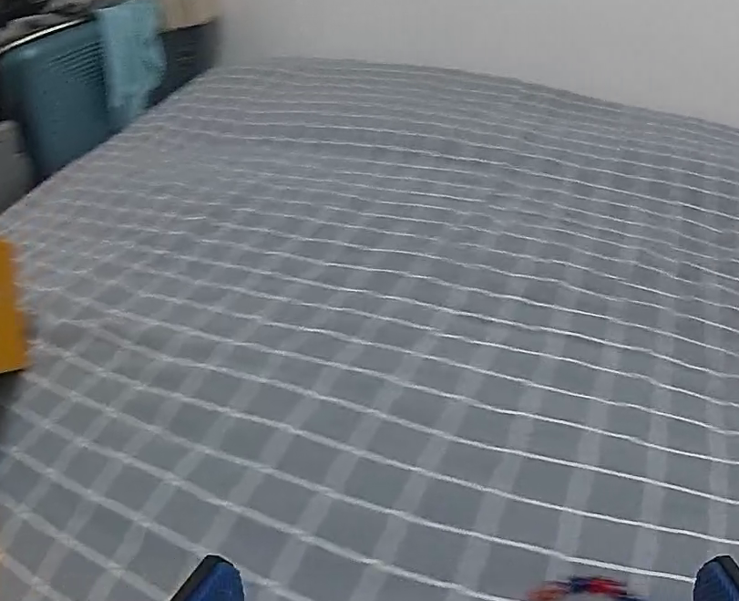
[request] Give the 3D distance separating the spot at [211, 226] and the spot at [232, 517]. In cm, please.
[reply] approximately 41.9cm
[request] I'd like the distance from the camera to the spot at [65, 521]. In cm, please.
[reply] approximately 31.8cm
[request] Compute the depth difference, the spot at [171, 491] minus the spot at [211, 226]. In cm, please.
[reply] approximately -32.2cm
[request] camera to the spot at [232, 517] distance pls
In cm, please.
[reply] approximately 32.0cm
